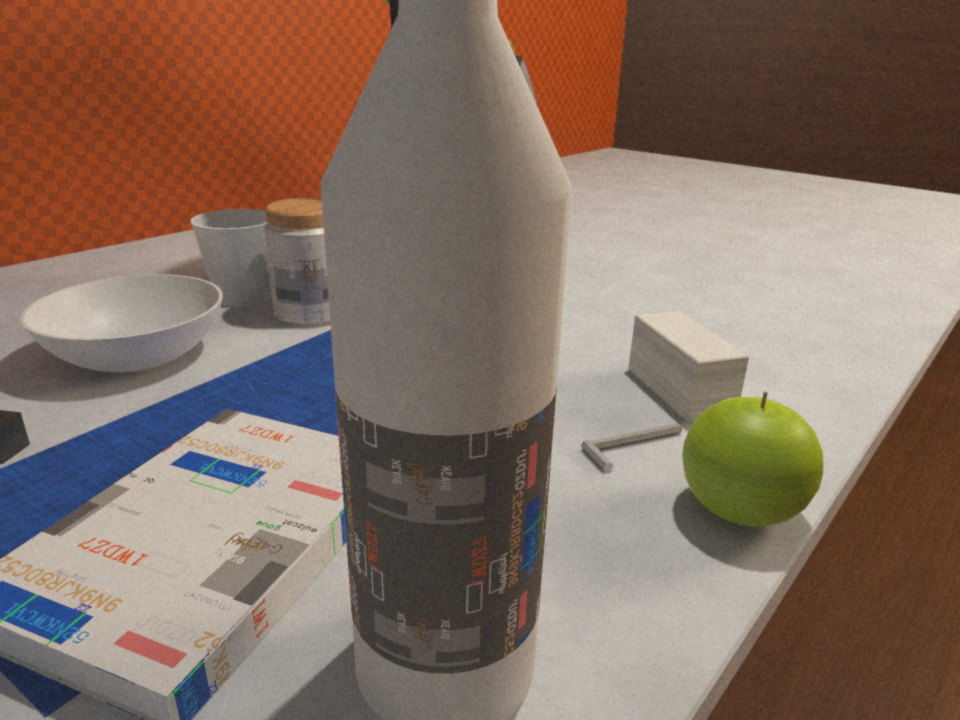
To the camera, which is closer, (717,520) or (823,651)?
(717,520)

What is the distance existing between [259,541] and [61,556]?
0.101 metres

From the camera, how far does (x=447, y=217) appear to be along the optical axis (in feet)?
0.687

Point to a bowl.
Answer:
(124,317)

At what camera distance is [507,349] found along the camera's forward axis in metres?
0.234

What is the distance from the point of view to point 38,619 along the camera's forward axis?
33.2 cm

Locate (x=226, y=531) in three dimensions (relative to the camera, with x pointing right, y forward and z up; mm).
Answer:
(-142, 393, -96)

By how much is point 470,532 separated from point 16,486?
366mm

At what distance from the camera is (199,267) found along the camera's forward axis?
0.888 metres

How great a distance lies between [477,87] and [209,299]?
53.7cm

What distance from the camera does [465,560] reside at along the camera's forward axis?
10.48 inches

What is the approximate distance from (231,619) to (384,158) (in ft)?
0.783

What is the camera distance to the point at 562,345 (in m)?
0.695

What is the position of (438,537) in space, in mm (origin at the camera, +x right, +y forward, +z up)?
(-15, 260, -66)

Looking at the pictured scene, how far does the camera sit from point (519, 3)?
4.754ft

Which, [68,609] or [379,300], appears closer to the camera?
[379,300]

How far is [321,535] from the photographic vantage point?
0.393 meters

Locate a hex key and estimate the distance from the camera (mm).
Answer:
(624, 440), 526 mm

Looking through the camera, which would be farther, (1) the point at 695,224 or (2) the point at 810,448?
(1) the point at 695,224
